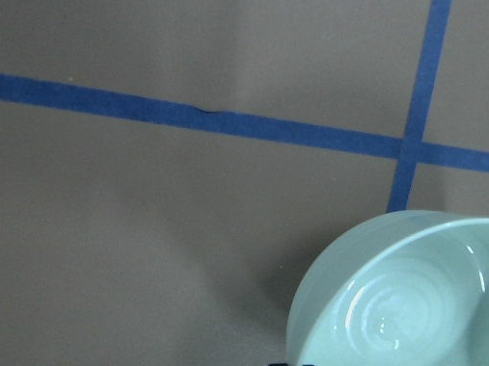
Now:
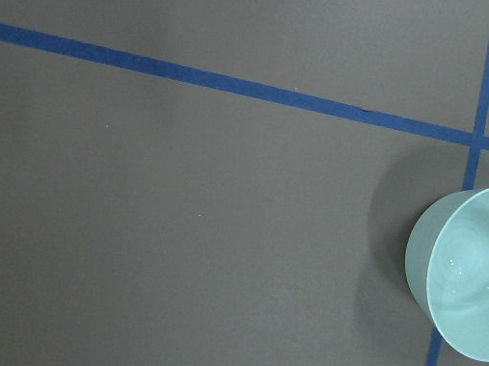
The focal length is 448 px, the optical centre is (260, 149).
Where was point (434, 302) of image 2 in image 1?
out of view
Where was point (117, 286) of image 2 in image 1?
out of view
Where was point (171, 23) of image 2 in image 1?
out of view
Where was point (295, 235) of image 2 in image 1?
[79, 307]
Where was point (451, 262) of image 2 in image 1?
[381, 329]
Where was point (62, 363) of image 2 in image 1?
out of view
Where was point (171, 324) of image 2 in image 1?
out of view
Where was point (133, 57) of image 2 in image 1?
out of view
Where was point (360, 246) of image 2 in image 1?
[209, 314]
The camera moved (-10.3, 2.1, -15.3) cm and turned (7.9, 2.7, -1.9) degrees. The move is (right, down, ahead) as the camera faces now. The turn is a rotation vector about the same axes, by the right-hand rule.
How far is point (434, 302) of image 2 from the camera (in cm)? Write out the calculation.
Same point in image 1: out of view, so can't triangulate
Depth by eye: about 33.0 cm
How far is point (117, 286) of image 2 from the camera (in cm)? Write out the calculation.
Same point in image 1: out of view, so can't triangulate
Depth by eye: about 28.4 cm
